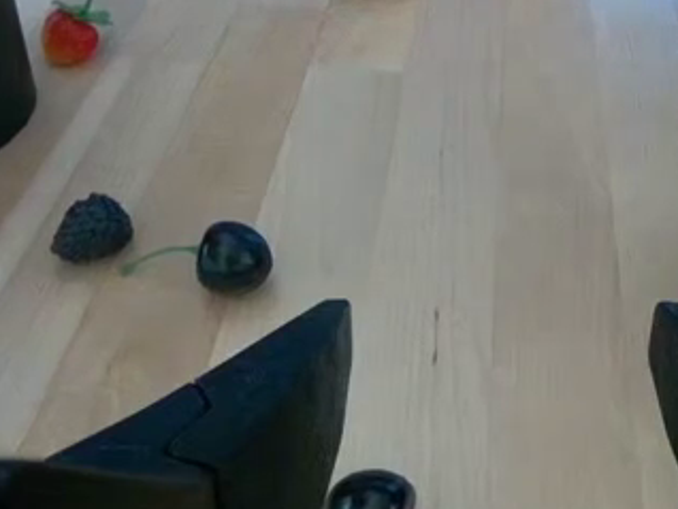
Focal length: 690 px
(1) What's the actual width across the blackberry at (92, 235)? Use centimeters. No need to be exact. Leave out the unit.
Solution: 3
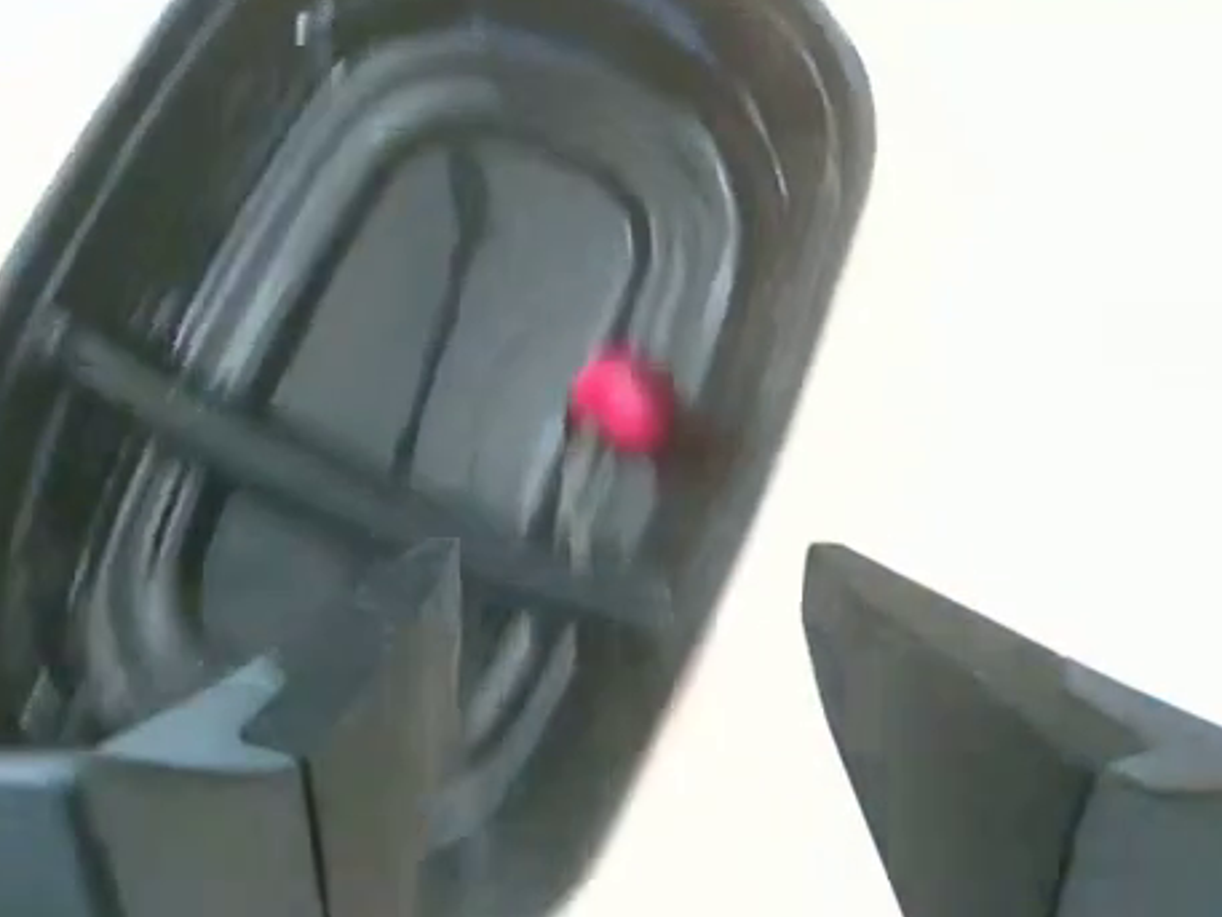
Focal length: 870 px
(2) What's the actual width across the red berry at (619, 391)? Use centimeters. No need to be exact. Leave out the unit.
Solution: 3
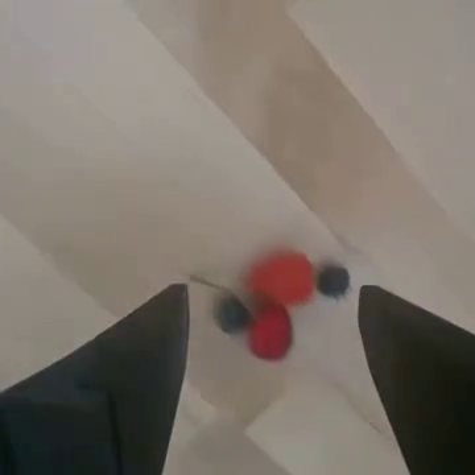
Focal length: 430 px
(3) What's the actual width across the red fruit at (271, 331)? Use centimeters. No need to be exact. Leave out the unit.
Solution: 2
